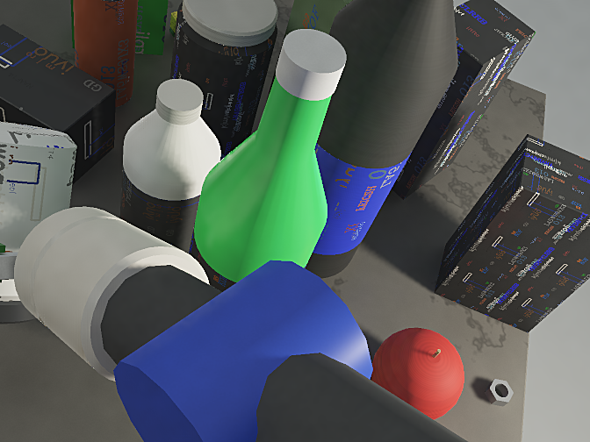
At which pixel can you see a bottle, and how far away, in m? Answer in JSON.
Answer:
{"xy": [168, 165], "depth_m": 0.461}

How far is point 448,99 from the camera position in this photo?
0.58m

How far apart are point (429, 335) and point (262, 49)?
269 millimetres

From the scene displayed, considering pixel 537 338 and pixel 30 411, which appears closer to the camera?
pixel 30 411

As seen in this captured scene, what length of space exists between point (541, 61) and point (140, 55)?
1886 millimetres

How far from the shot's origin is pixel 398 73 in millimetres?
409

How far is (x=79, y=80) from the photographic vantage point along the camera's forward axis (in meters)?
0.57

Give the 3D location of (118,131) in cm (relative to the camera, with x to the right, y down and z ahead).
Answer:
(-16.7, -8.5, 64.3)

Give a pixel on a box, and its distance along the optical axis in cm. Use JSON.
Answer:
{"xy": [537, 234], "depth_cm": 52.0}

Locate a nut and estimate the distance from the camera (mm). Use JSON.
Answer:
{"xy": [503, 389], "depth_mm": 570}

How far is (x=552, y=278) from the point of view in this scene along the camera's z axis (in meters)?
0.55

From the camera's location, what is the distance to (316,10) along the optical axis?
529mm

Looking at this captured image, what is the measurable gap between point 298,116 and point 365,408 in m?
0.15

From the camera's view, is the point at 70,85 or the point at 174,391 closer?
the point at 174,391

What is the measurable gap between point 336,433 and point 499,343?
1.424 ft

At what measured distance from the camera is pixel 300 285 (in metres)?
0.25

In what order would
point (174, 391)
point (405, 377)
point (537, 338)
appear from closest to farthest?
1. point (174, 391)
2. point (405, 377)
3. point (537, 338)

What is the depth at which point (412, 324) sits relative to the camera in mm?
593

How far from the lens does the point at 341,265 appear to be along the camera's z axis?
0.59 metres

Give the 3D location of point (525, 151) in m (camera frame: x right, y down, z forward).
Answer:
(0.180, -0.055, 0.515)
